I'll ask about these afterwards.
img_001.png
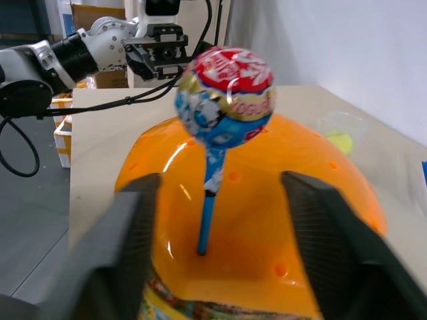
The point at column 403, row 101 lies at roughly sixty-seven centimetres from the camera.
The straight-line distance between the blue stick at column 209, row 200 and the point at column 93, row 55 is thirty-two centimetres.
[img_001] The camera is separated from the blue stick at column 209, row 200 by ten centimetres.
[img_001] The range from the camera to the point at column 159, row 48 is thirty-one centimetres.
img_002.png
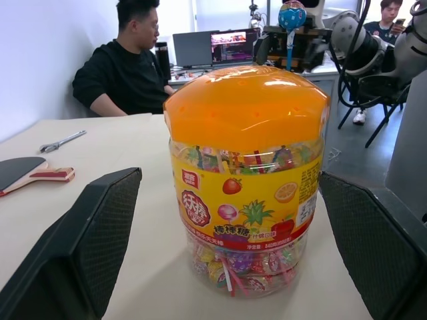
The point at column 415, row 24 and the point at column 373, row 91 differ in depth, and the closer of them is the point at column 415, row 24.
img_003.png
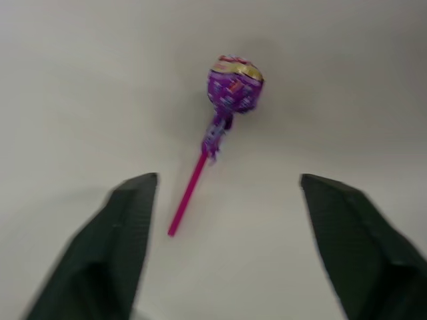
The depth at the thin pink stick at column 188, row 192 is fourteen centimetres.
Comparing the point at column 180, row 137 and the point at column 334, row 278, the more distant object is the point at column 180, row 137.
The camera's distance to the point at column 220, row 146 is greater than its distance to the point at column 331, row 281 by six centimetres.
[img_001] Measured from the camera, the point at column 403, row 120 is sixty-eight centimetres away.
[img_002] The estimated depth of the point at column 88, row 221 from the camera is six centimetres.
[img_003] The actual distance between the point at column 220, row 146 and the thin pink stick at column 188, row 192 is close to three centimetres.
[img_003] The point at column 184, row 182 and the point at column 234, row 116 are four centimetres apart.
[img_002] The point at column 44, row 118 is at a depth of eighty-four centimetres.
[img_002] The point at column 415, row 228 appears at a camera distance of six centimetres.
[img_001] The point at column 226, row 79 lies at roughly seven centimetres from the camera.
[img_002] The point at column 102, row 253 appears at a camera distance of seven centimetres.
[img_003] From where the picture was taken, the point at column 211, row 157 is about fourteen centimetres away.
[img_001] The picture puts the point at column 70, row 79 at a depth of thirty-four centimetres.
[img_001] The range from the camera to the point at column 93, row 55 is thirty-four centimetres.
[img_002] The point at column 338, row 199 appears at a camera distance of nine centimetres.
